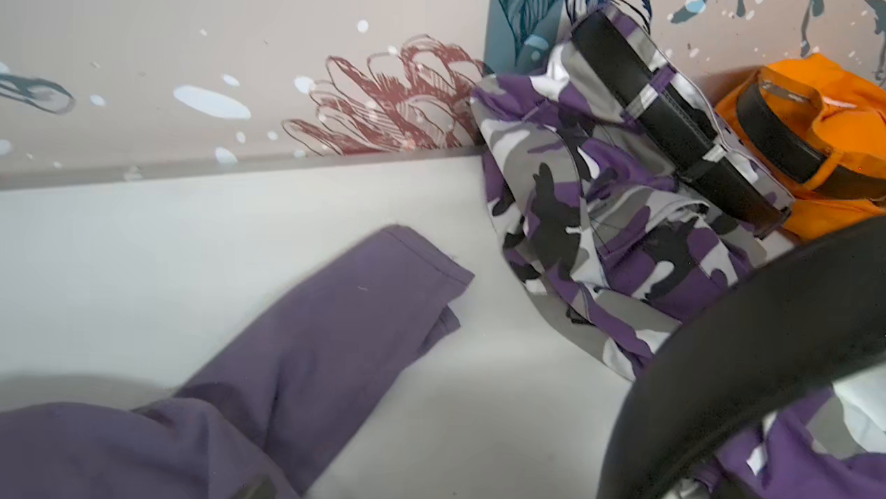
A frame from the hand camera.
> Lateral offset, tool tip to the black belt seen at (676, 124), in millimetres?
Right: 163 mm.
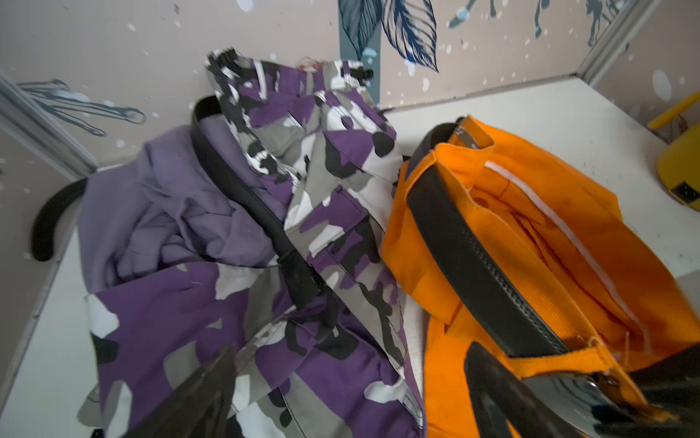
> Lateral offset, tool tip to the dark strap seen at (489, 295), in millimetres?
Right: 89 mm.
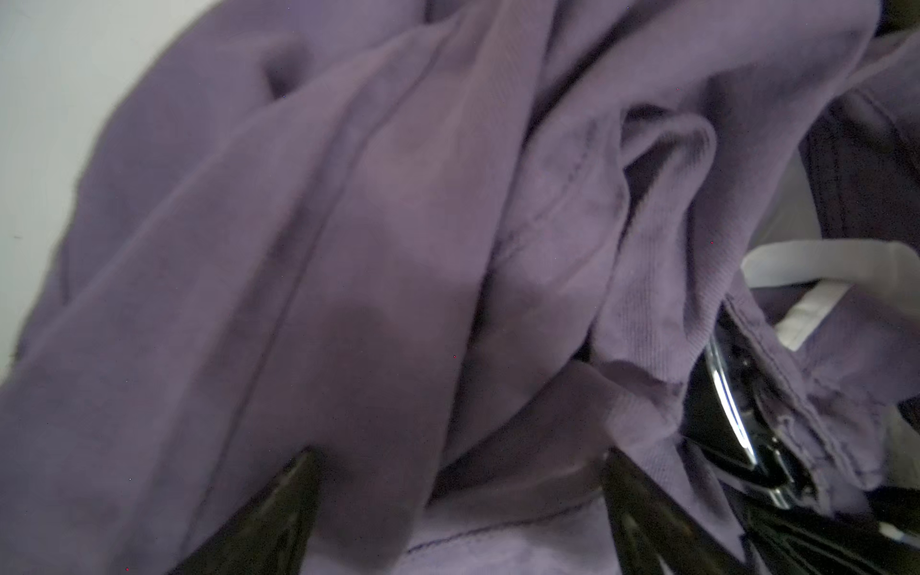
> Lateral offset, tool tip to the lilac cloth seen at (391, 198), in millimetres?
Left: 19 mm.
